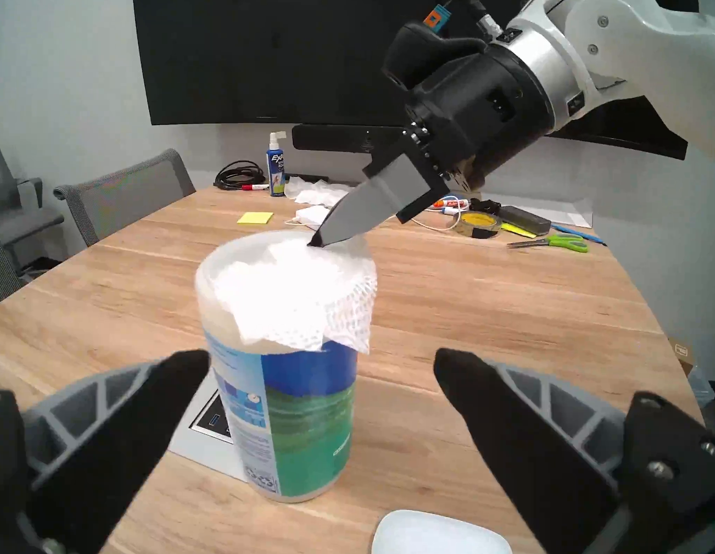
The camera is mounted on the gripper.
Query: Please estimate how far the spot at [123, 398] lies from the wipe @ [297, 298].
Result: about 11.0 cm
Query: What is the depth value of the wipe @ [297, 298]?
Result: about 17.6 cm
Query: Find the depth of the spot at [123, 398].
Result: about 6.9 cm
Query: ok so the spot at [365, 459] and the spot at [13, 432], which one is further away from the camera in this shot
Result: the spot at [365, 459]
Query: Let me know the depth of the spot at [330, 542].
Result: about 25.5 cm
